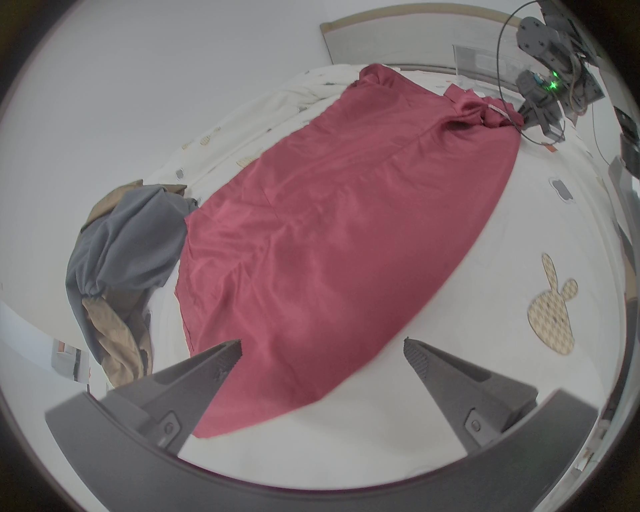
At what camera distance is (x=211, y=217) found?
24.6 centimetres

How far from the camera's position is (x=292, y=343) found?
0.109m

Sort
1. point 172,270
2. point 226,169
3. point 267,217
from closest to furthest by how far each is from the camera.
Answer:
1. point 267,217
2. point 172,270
3. point 226,169

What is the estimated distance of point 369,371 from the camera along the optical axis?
94 millimetres

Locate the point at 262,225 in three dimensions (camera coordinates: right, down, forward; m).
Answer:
(-0.064, -0.035, 0.186)

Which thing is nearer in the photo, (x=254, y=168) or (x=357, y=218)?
(x=357, y=218)

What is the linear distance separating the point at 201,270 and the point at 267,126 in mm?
486

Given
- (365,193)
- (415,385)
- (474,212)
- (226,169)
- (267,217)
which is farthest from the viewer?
(226,169)

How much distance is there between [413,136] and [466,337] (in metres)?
0.241

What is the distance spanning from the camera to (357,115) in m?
0.268

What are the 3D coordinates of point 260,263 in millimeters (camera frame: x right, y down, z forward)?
(-55, 7, 157)

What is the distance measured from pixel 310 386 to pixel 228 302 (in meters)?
0.104

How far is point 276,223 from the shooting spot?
0.182 meters

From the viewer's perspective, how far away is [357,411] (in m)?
0.083

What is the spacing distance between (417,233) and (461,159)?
0.131 m

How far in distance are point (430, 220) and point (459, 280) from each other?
54mm

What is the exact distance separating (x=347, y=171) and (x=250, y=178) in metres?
0.159

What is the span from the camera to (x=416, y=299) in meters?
0.101

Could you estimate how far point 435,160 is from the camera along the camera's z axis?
6.18 inches

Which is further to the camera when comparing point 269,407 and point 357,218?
point 357,218

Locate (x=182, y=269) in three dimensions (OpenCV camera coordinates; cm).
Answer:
(-19.5, 1.8, 20.4)

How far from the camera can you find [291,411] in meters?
0.092
